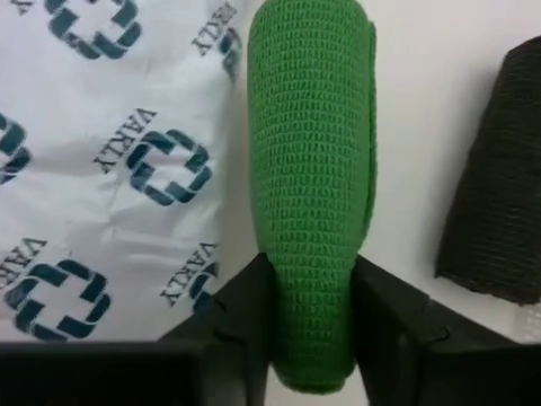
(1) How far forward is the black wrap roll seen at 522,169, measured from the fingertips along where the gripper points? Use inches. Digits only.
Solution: 1.6
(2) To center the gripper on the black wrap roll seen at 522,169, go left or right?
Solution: right
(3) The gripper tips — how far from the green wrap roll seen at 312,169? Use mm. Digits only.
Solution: 33
